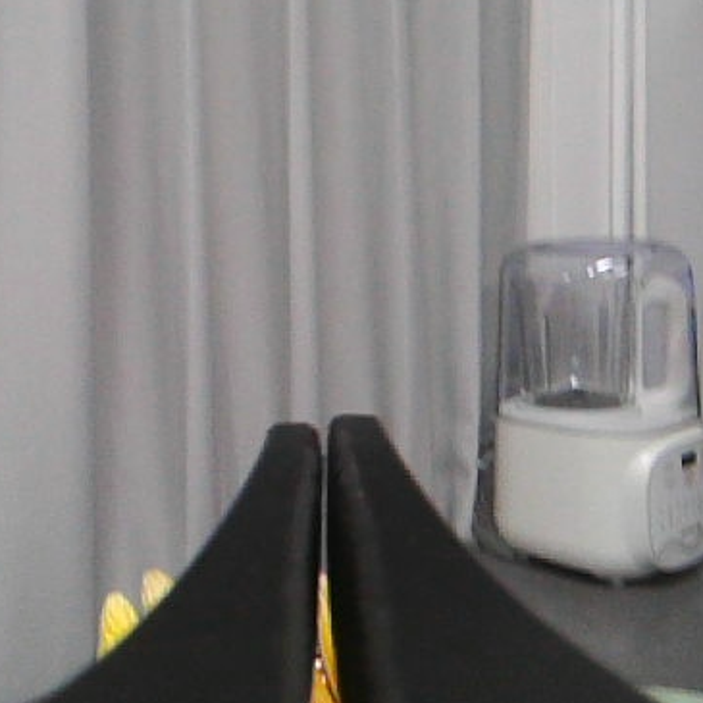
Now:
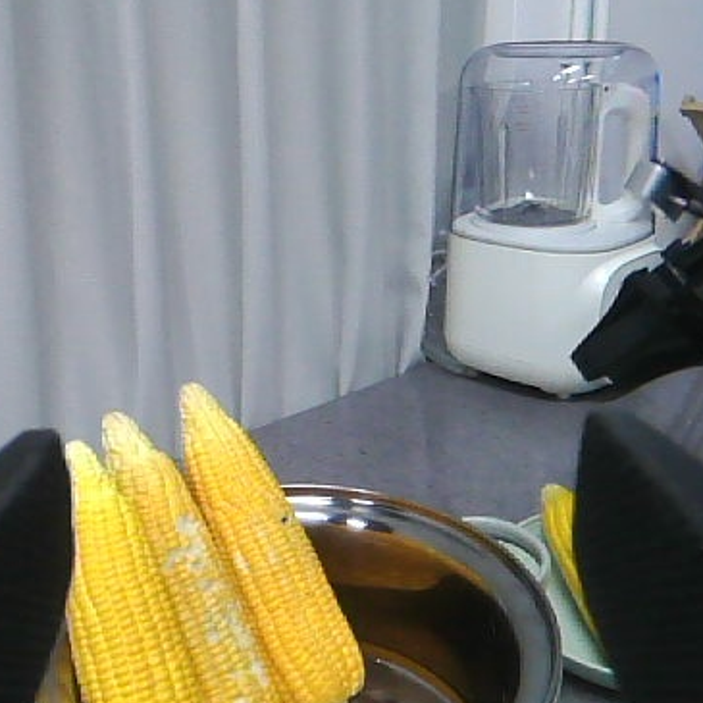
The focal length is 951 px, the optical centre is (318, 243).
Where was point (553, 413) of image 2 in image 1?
[609, 602]
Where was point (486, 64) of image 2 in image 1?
[526, 261]
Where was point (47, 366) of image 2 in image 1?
[103, 541]
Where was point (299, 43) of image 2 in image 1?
[347, 240]
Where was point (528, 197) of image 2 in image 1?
[572, 382]
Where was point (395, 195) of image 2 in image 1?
[442, 382]
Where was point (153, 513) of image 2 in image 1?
hidden
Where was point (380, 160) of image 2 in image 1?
[425, 348]
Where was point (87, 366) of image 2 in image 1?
[141, 543]
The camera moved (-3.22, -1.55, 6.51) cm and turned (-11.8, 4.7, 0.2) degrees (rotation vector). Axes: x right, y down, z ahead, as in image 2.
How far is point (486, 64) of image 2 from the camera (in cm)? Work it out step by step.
In image 1: (526, 261)
Lens distortion: small
Without the rotation = (526, 261) rotated by (11.8, -4.7, -0.2) degrees = (448, 64)
Disparity in x = 448 − 486 = -38 px
Pixels from centre = 448 − 318 = 130 px
Depth = (focal length × move right − pixels from centre × move ahead) / disparity = (951 × (-3.22) − 130 × 6.51) / (-38) = (-3062.22 − 846.3) / (-38) = -3908.52 / (-38) = 102.9 cm
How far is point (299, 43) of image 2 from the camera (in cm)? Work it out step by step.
In image 1: (347, 240)
Lens distortion: small
Without the rotation = (347, 240) rotated by (11.8, -4.7, -0.2) degrees = (268, 41)
Disparity in x = 268 − 299 = -31 px
Pixels from centre = 268 − 318 = -50 px
Depth = (focal length × move right − pixels from centre × move ahead) / disparity = (951 × (-3.22) − (-50) × 6.51) / (-31) = (-3062.22 − (-325.5)) / (-31) = -2736.72 / (-31) = 88.3 cm
